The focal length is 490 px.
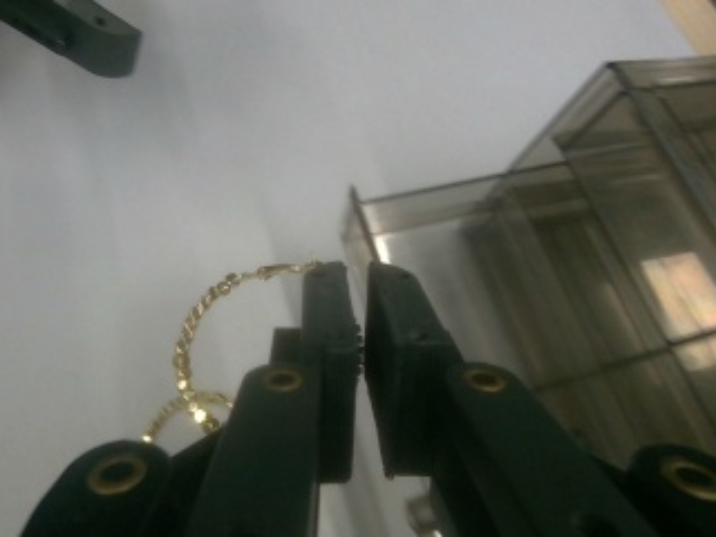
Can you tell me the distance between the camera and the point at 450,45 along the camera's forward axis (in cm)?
30.4

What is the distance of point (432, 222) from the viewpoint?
239 millimetres

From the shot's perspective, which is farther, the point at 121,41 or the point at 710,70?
the point at 710,70

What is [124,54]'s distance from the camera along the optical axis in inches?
5.73

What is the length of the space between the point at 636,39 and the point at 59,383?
1.363 feet

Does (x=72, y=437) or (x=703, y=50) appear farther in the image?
(x=703, y=50)

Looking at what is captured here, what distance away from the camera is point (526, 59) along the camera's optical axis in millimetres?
318

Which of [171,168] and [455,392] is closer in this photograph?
[455,392]

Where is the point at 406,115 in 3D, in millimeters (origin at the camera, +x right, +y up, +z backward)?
(26, 84, -269)

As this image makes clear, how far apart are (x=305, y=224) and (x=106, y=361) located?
10.1 centimetres

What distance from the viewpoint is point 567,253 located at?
18.7 centimetres

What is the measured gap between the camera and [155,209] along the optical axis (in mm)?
205

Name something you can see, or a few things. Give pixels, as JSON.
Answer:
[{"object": "thin gold chain", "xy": [184, 361]}]

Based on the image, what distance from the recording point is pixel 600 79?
161mm

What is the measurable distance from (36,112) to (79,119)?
0.062ft

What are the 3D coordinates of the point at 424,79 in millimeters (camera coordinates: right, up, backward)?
(37, 109, -285)

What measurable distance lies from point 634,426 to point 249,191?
17.6 cm

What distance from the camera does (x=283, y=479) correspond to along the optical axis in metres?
0.051
